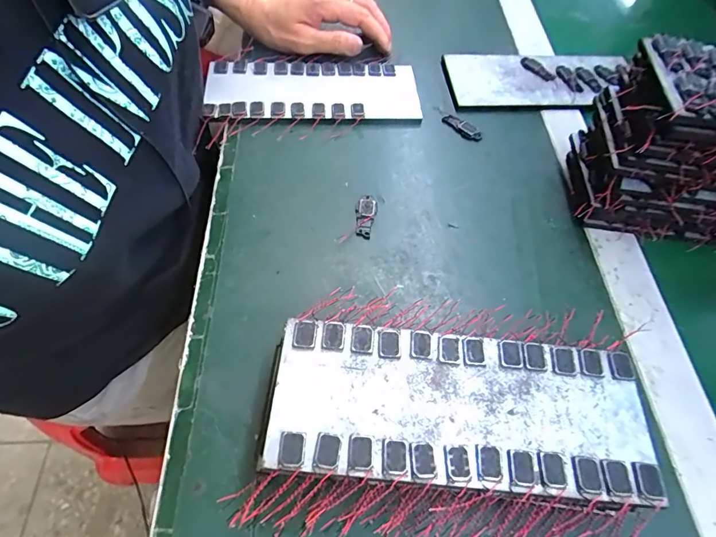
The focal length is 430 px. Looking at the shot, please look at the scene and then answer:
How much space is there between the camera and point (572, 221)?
0.35 meters

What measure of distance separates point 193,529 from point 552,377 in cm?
21.3

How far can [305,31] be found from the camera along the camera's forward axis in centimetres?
41.6

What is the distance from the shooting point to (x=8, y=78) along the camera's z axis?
183mm

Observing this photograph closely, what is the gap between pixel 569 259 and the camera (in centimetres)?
33.2

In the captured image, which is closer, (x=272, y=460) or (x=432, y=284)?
(x=272, y=460)

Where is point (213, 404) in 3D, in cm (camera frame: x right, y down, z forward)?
(-8.9, 8.3, 26.5)

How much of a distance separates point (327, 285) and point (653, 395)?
22.7 cm

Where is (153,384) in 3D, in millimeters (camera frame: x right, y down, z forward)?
(-200, 114, 423)

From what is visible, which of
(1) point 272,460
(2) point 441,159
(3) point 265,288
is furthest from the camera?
(2) point 441,159

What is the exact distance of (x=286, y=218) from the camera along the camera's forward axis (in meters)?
0.34

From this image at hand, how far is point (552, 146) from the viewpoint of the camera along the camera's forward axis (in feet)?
1.31

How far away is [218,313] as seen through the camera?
296 millimetres

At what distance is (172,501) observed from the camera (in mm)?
238

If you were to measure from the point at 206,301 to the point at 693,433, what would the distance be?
32.6 centimetres

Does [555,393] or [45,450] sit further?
[45,450]

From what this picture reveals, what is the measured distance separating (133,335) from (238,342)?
0.16 m

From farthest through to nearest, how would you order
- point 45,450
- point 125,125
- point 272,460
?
point 45,450
point 125,125
point 272,460

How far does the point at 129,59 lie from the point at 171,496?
23.8cm

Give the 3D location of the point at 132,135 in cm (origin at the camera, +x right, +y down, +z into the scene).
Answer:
(-12.5, -7.4, 23.9)

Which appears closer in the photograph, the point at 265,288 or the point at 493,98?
the point at 265,288

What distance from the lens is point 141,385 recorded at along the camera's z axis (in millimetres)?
418

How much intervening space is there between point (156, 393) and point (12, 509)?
0.70 meters
